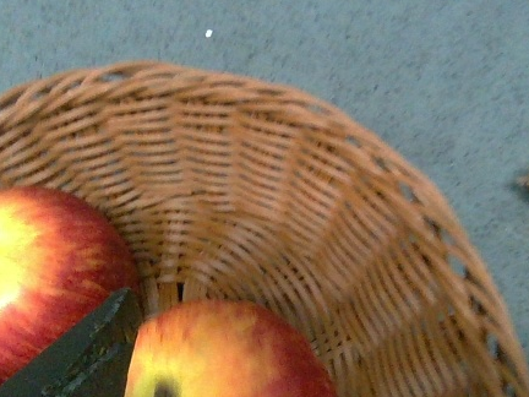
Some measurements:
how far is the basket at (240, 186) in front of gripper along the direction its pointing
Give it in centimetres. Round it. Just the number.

11

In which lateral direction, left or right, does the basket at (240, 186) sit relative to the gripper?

left

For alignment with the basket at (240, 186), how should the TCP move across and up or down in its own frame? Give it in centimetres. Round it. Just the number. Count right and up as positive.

(-3, -4)

